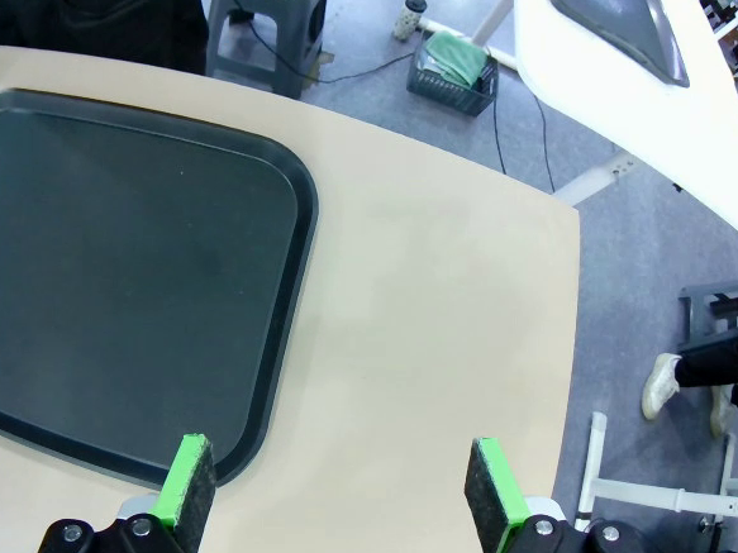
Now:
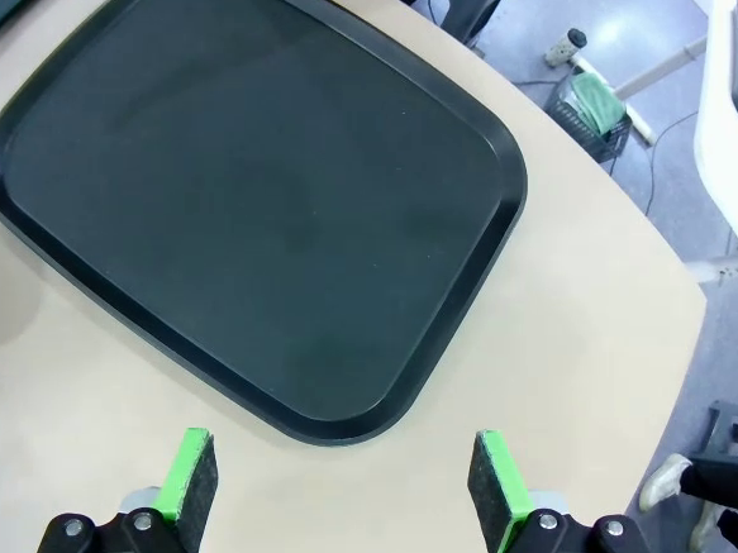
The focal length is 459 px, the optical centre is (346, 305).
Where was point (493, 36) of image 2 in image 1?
[337, 34]
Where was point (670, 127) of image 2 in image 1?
hidden
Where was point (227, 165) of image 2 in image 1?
[52, 283]
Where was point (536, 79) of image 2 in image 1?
[391, 58]
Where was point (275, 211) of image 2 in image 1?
[99, 308]
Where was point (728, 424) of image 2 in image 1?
[704, 305]
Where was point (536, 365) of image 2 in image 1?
[390, 351]
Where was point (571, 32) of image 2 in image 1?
[408, 0]
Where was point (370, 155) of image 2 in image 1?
[163, 225]
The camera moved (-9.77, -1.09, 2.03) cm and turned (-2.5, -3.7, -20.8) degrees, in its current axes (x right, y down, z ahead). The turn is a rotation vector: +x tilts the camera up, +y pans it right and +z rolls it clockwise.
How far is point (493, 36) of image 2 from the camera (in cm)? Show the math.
In image 1: (337, 34)
Lens distortion: too large to triangulate
Estimated depth ≈ 128.1 cm
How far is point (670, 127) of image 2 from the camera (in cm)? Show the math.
In image 1: hidden, so can't triangulate
Estimated depth ≈ 142.0 cm
